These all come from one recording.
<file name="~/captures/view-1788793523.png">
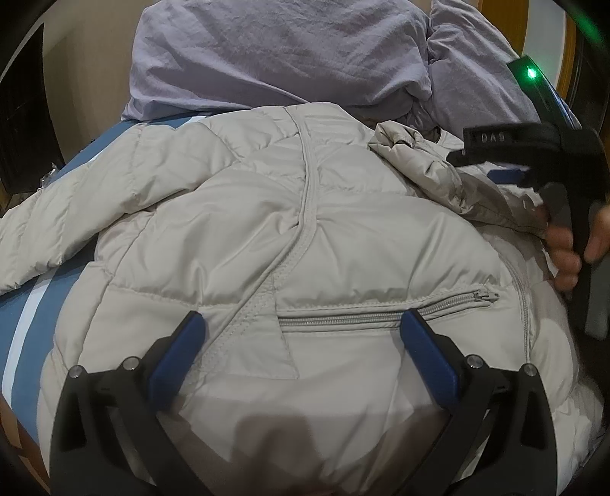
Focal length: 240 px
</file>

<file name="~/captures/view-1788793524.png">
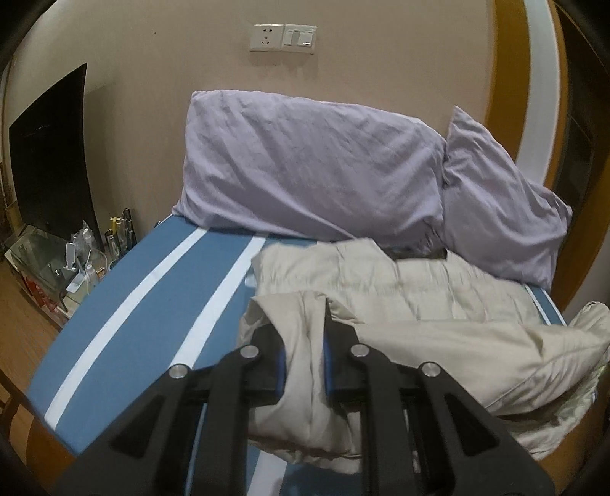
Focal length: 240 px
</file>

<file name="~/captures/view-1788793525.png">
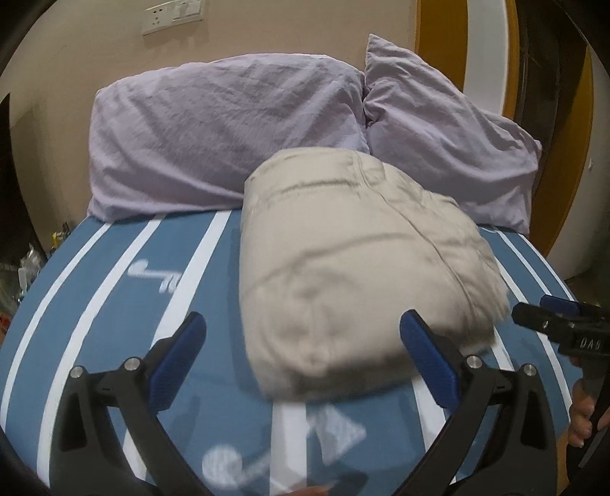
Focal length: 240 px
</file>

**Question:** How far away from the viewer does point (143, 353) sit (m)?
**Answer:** 0.184 m

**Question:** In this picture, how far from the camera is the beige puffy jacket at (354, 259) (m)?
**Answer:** 0.159 m

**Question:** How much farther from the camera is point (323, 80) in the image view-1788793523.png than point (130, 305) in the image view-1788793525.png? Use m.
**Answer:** 0.088 m

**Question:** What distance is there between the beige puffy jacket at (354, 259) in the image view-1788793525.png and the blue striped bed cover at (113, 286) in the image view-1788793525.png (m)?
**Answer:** 0.316 m

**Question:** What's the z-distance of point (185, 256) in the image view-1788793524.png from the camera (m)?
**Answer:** 0.395 m

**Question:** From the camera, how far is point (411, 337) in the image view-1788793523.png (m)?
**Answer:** 0.091 m

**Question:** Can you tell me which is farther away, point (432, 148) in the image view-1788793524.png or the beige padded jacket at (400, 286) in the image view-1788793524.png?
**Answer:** point (432, 148) in the image view-1788793524.png

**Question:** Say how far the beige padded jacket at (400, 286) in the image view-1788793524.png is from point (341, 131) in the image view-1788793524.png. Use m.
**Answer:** 0.321 m

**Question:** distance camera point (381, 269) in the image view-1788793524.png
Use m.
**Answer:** 0.350 m

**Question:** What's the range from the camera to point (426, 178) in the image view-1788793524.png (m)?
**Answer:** 0.473 m

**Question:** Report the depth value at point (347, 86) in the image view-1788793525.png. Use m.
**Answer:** 0.368 m

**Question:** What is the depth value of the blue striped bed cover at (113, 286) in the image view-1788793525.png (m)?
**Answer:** 0.244 m

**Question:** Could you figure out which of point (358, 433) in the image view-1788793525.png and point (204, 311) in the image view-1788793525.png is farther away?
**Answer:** point (204, 311) in the image view-1788793525.png

